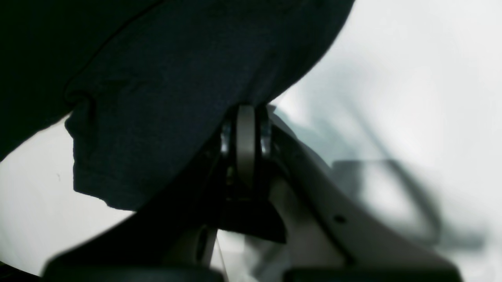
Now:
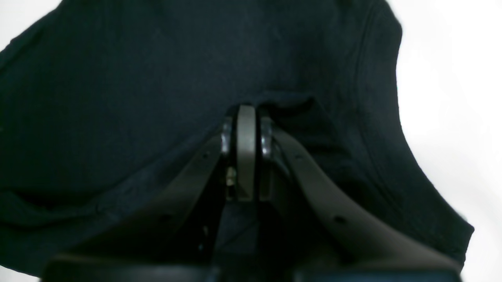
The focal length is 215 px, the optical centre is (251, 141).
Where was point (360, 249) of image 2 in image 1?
on the gripper
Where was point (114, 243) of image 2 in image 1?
on the gripper
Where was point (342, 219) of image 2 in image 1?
on the gripper
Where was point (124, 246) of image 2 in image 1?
on the gripper
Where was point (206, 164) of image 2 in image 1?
on the gripper
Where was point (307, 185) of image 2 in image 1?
on the gripper
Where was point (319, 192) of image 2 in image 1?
on the gripper
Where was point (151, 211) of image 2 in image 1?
on the gripper
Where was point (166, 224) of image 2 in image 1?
on the gripper
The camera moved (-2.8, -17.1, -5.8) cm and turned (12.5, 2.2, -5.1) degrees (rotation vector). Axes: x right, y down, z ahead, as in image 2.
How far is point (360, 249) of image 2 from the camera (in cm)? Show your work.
Same point in image 1: it moves with the camera, so can't triangulate
Depth ≈ 4.7 cm
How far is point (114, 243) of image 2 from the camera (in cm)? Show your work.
Same point in image 1: it moves with the camera, so can't triangulate
Depth ≈ 4.9 cm
